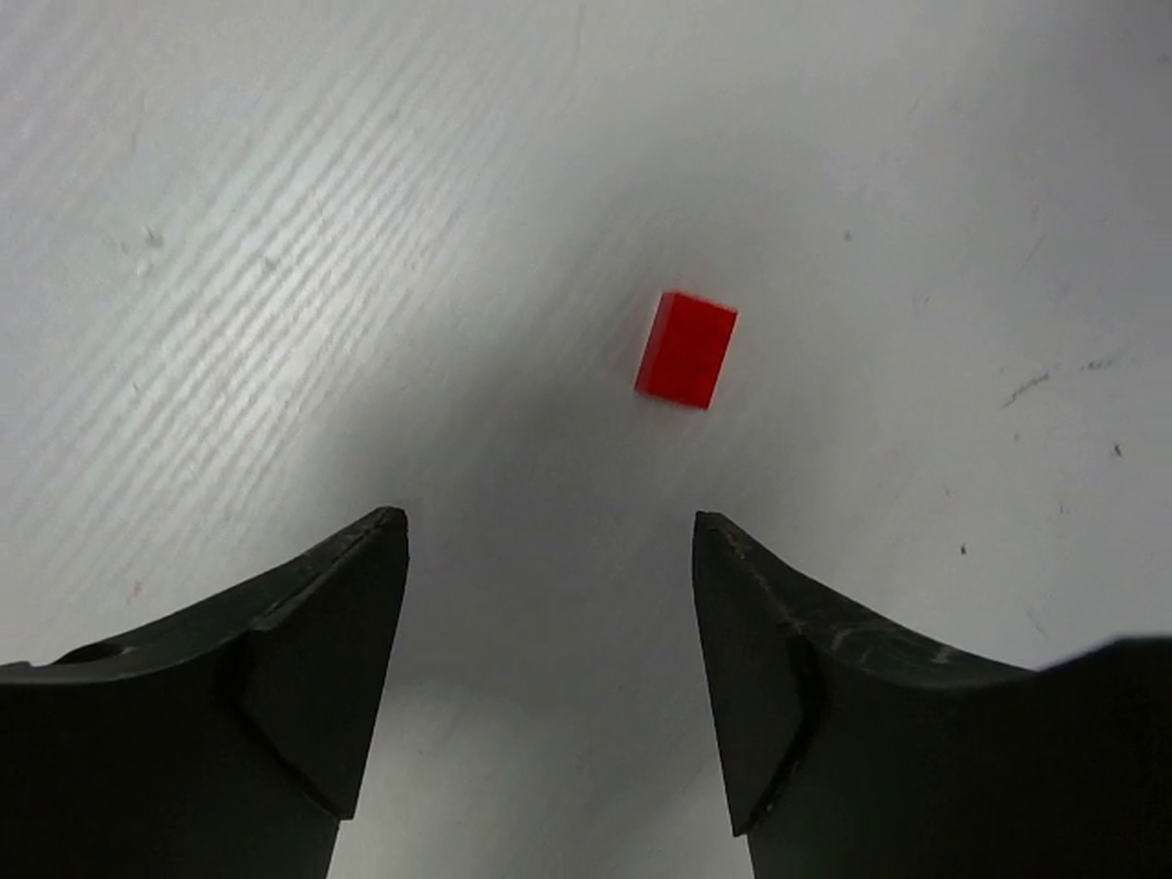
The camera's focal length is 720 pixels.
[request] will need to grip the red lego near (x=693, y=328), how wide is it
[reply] ~17 mm
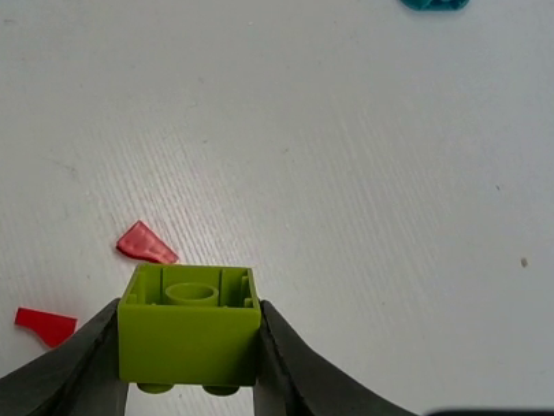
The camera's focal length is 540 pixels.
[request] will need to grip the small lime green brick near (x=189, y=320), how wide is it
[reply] ~33 mm
